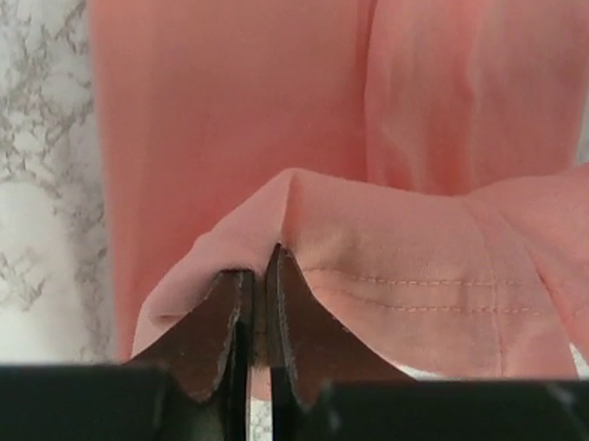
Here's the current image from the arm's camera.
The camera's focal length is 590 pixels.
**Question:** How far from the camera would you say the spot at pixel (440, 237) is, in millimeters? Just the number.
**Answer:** 163

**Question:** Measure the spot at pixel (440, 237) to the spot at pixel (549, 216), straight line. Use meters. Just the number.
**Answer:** 0.037

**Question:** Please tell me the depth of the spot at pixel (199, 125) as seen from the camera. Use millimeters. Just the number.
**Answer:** 209

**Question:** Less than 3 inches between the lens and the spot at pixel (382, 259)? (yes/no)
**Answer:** no

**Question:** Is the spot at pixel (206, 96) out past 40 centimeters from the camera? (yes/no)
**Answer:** no

